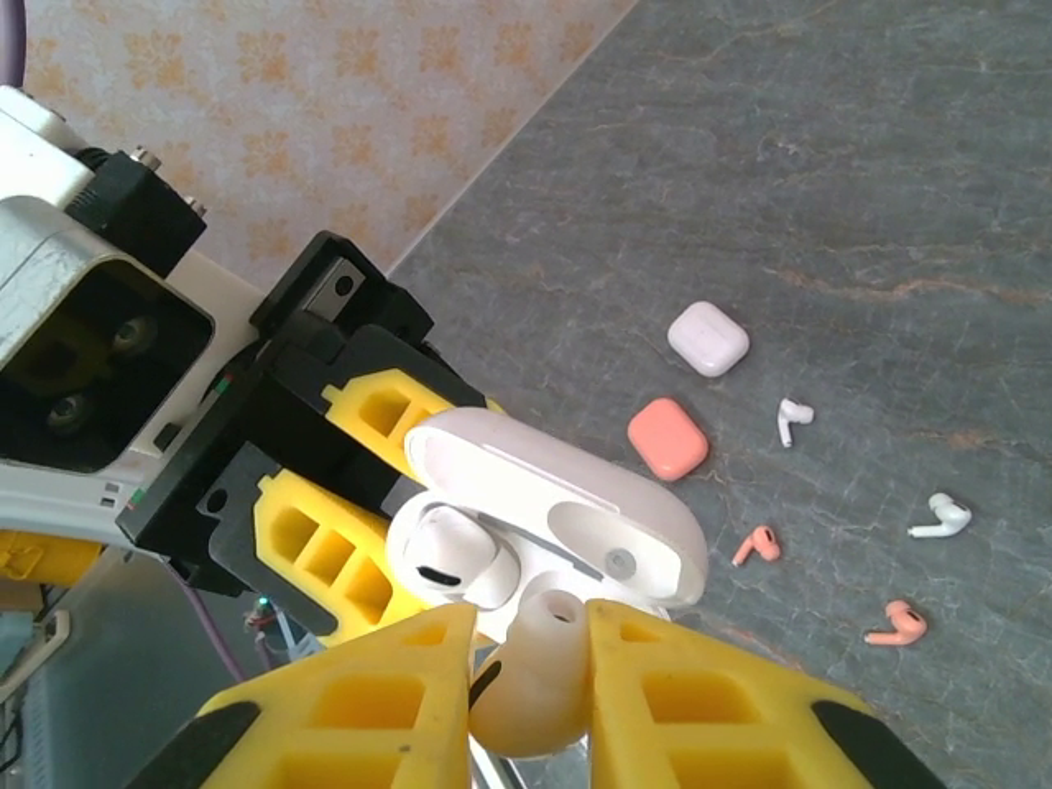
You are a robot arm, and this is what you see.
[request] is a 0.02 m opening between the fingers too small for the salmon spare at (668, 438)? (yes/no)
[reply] Yes
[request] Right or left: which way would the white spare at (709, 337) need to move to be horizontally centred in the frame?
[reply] Left
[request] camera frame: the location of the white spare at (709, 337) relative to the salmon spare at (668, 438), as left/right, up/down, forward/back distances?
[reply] 0.033 m right; 0.073 m up; 0.012 m forward
